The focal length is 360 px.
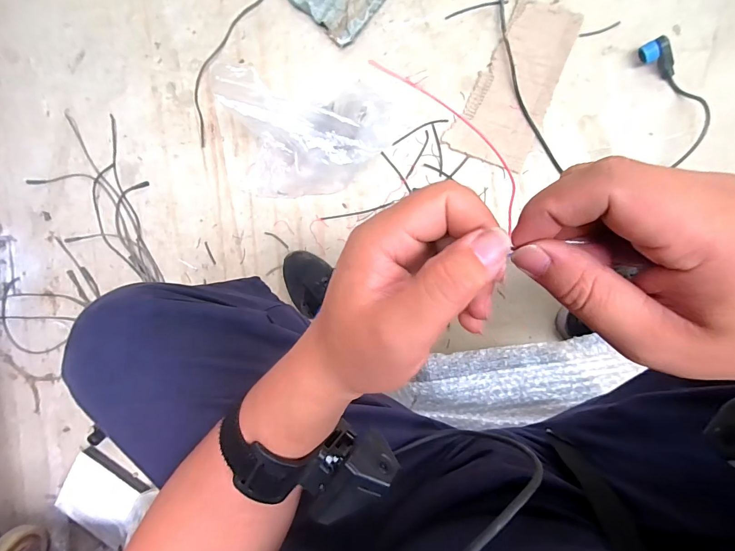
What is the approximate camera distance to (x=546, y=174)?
0.674 meters

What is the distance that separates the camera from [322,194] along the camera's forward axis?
713mm

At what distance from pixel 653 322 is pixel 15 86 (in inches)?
47.49

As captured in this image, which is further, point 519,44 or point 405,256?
point 519,44

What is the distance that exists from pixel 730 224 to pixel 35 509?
53.57 inches

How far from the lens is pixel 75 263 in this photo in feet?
2.652

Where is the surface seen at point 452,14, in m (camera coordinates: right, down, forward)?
(0.160, -0.494, 0.679)

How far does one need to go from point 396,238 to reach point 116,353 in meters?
0.216

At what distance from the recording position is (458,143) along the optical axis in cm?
68.9

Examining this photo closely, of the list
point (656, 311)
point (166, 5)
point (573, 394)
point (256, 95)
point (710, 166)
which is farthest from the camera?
point (166, 5)

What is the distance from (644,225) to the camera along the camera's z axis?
0.118m

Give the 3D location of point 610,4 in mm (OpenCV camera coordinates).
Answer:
(439, -491, 649)

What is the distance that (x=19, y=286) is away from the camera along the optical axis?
0.841m

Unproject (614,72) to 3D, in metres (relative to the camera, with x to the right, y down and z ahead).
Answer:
(0.453, -0.372, 0.658)

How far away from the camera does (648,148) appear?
0.667 meters

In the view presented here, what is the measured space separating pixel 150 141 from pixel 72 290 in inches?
15.13

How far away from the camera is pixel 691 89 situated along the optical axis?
2.096ft

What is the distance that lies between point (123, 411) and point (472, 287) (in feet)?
0.870

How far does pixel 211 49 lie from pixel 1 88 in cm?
51.9

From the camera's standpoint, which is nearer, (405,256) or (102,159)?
(405,256)

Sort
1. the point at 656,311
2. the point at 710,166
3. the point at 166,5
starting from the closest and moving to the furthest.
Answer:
the point at 656,311
the point at 710,166
the point at 166,5

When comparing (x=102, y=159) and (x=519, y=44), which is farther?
(x=102, y=159)

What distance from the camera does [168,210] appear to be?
0.778m
